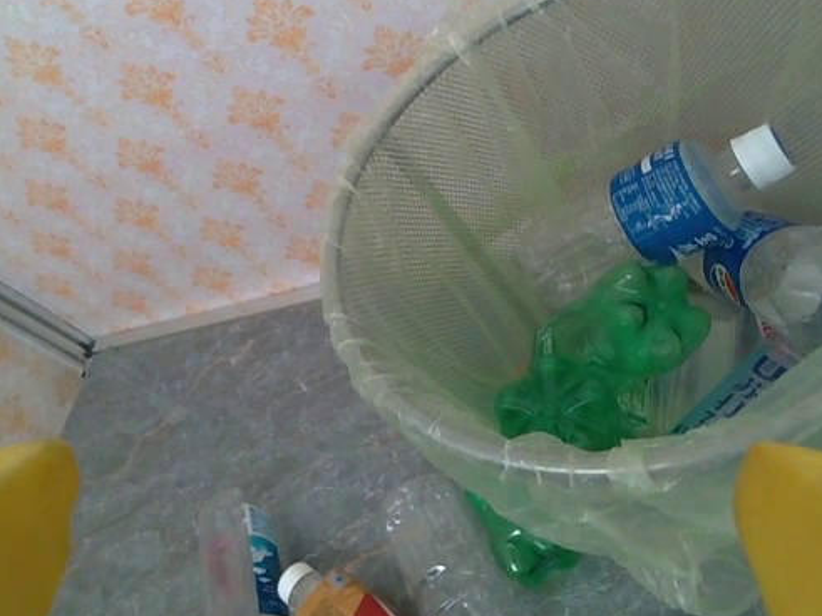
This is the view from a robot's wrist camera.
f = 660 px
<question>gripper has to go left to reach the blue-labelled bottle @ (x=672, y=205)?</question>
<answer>No</answer>
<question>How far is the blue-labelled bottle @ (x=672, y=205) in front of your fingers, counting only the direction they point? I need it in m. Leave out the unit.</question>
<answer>0.261</answer>
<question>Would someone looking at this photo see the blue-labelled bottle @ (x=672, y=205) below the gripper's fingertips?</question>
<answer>No</answer>
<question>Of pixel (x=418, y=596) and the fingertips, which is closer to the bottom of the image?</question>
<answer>Pixel (x=418, y=596)</answer>
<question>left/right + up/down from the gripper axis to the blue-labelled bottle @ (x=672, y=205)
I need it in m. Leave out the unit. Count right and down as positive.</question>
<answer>0.146, 0.074</answer>
